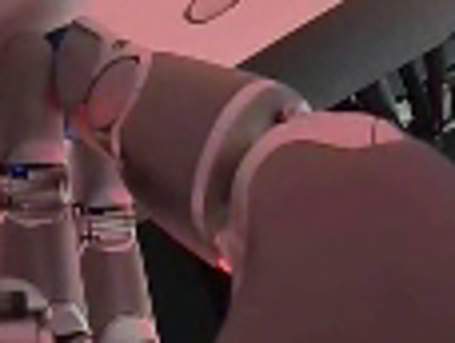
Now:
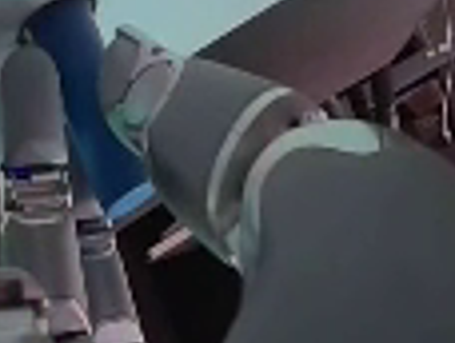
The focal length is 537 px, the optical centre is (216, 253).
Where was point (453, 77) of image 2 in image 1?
out of view
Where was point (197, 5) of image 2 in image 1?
out of view
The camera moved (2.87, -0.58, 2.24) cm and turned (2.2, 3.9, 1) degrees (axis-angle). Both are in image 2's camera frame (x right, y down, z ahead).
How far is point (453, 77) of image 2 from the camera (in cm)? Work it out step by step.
Same point in image 1: out of view, so can't triangulate
Estimated depth ≈ 138.9 cm
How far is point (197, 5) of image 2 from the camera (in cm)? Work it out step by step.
Same point in image 1: out of view, so can't triangulate
Estimated depth ≈ 18.1 cm
